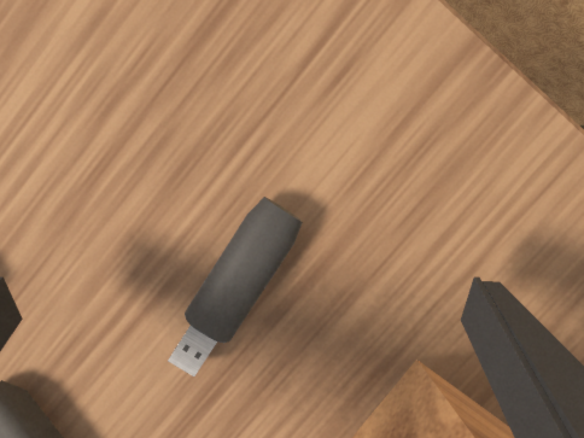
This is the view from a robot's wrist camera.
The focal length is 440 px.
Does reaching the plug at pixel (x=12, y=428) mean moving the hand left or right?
Left

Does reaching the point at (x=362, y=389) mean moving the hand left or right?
Right

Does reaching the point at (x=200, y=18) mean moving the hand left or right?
Left

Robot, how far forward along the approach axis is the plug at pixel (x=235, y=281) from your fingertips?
1.1 centimetres

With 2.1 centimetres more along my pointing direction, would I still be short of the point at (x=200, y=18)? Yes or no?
Yes

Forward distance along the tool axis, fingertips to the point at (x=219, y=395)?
0.6 centimetres

